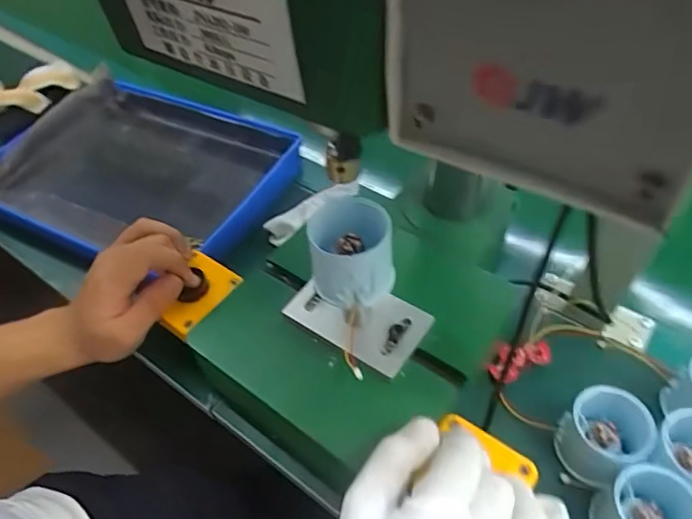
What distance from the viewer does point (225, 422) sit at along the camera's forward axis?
439 millimetres

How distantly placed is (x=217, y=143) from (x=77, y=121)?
0.184 m

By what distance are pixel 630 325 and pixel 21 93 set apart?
800 mm

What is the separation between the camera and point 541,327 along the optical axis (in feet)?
1.509

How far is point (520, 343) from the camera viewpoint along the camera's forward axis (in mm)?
450

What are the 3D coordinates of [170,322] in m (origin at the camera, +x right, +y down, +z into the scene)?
(-0.142, 0.051, 0.434)

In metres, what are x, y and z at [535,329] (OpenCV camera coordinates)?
(0.163, 0.060, 0.460)

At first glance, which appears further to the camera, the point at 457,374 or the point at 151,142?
the point at 151,142

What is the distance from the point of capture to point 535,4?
0.177 metres

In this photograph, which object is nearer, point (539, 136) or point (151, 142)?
point (539, 136)

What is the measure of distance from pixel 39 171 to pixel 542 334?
58.5 cm

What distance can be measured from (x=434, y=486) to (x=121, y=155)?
0.552 meters

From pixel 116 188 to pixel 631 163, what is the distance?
59.3 centimetres

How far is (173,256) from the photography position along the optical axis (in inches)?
16.42

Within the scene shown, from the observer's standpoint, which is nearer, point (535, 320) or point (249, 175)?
point (535, 320)

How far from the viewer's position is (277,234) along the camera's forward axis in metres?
0.553

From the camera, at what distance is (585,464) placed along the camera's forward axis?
387mm

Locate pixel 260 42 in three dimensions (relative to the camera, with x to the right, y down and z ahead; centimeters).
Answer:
(-2.6, -6.6, 16.3)

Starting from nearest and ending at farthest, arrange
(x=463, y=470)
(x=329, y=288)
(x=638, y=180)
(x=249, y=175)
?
(x=638, y=180), (x=463, y=470), (x=329, y=288), (x=249, y=175)

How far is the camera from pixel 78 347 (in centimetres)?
42.5

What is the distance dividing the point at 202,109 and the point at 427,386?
0.453 meters

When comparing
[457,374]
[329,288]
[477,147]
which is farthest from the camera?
[457,374]

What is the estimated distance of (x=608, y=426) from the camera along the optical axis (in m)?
0.379
